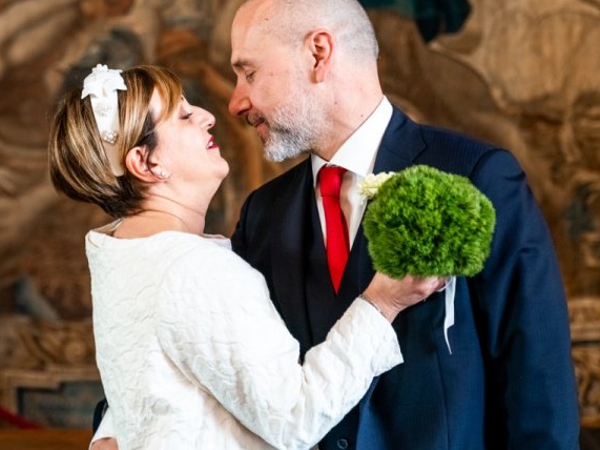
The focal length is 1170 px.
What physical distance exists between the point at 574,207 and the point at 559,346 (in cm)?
604

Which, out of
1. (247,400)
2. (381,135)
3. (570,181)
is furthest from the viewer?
(570,181)

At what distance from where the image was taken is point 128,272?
125 inches

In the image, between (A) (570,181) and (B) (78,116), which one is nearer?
(B) (78,116)

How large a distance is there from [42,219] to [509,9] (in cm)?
414

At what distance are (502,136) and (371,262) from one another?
6065mm

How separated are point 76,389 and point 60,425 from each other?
0.31 metres

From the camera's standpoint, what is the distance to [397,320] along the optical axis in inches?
132

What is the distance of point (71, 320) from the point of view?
372 inches

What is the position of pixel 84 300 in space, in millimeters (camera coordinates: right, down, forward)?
(-1756, 614, 9477)

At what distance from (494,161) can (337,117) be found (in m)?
0.56

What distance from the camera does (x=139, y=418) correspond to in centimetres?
314

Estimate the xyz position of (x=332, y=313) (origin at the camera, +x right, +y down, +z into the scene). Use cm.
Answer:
(10, 26, 348)

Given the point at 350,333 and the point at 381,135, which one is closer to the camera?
the point at 350,333

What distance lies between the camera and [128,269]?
10.4 feet

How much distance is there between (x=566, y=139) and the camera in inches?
360

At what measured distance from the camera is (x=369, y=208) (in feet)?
9.98

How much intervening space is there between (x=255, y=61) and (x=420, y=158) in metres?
0.65

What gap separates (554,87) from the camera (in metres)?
9.18

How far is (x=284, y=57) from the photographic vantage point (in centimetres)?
371

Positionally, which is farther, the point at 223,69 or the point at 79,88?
the point at 223,69

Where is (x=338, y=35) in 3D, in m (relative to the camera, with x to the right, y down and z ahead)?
(0.12, -0.60, 3.70)

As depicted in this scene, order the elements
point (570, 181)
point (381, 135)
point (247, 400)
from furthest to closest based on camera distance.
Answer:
point (570, 181)
point (381, 135)
point (247, 400)
